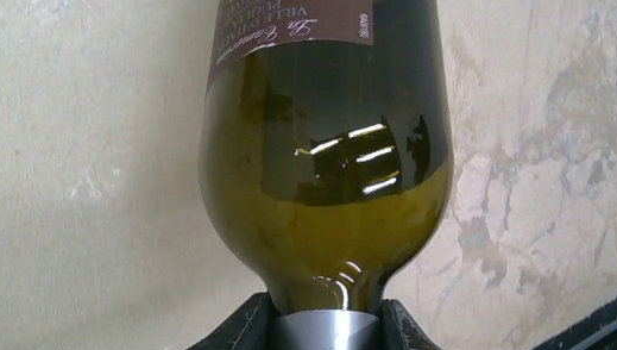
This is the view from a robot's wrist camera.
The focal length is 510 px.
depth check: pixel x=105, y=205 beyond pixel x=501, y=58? No
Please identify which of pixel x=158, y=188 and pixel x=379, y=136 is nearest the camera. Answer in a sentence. It looks like pixel x=379, y=136 is nearer.
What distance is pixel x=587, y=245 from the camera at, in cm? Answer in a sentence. I'd estimate 34.8 centimeters.
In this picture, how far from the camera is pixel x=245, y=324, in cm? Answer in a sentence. I'd estimate 11.3 centimeters.
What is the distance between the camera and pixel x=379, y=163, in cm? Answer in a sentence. The camera is 12.3 centimeters from pixel x=379, y=163.
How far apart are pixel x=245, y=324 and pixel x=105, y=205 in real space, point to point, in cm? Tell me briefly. Somewhere around 12.8 centimeters.
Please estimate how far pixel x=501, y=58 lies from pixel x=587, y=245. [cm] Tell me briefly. Best guess: 14.9 centimeters.
